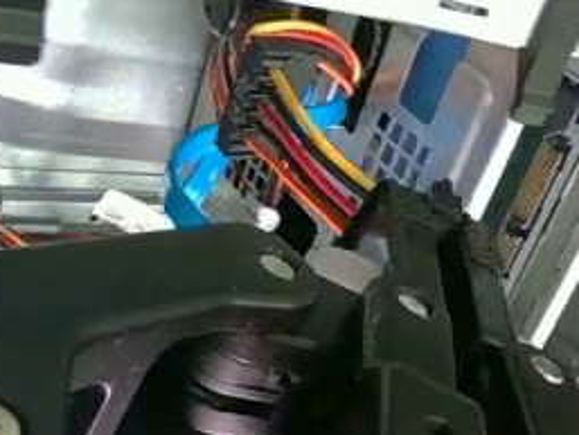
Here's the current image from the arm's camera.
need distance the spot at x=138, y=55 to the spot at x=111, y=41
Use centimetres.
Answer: 1.1 cm
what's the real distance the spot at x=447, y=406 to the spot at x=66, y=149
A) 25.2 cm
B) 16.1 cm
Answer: A)
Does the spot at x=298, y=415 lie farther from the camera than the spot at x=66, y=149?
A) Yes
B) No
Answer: B)
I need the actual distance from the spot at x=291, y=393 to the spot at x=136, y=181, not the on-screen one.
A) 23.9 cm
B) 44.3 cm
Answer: A)
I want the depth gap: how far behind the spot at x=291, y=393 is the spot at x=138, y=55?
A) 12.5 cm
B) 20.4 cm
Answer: B)
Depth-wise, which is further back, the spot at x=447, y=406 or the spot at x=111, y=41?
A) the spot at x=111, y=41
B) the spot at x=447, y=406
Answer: A)
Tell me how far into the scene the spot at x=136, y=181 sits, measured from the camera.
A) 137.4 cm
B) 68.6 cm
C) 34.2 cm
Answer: C)
